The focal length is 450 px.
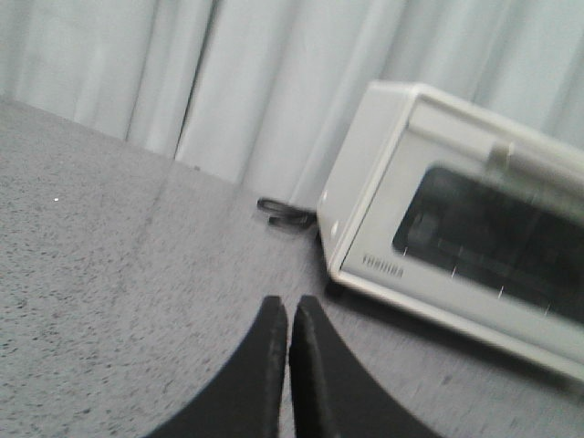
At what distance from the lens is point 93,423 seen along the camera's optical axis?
20.6cm

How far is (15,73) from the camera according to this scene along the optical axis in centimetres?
63.6

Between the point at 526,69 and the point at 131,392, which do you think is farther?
the point at 526,69

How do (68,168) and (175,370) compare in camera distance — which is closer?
(175,370)

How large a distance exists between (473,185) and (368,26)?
1.087 feet

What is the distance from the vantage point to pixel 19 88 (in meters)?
0.642

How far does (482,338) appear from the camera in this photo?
39.2 cm

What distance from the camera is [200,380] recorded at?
0.258 m

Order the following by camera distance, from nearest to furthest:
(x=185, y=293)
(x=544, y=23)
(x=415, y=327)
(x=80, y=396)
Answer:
(x=80, y=396), (x=185, y=293), (x=415, y=327), (x=544, y=23)

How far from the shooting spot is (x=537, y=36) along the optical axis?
25.21 inches

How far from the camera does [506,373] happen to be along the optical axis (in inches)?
16.92

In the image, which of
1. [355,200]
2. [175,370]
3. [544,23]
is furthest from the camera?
[544,23]

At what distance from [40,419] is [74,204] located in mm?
241

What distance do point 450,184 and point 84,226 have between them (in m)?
0.308

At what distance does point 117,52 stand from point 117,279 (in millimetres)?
421

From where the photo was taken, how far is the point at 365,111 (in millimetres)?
512

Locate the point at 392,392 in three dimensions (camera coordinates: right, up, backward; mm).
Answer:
(71, -136, -320)

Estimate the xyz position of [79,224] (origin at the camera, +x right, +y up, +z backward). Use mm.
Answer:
(-175, -20, -373)

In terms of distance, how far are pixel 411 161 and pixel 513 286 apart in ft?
0.502

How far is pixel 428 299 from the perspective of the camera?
0.410 meters

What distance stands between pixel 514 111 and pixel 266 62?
36.8 centimetres

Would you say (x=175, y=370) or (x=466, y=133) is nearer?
(x=175, y=370)

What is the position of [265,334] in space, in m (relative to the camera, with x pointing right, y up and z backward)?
(-0.005, -0.027, -0.090)
